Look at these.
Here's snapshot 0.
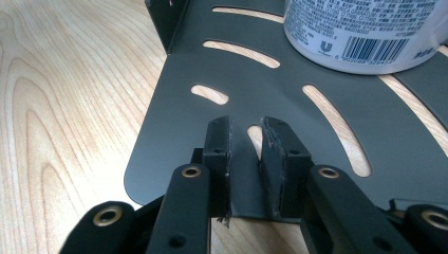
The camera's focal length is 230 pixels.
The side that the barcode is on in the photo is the right.
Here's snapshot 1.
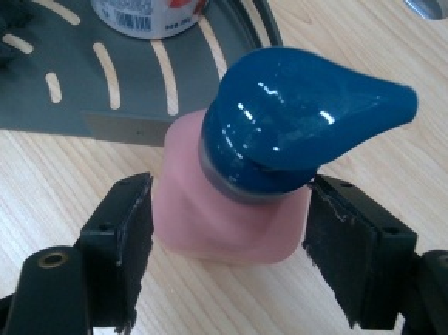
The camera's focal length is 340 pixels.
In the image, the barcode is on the left.
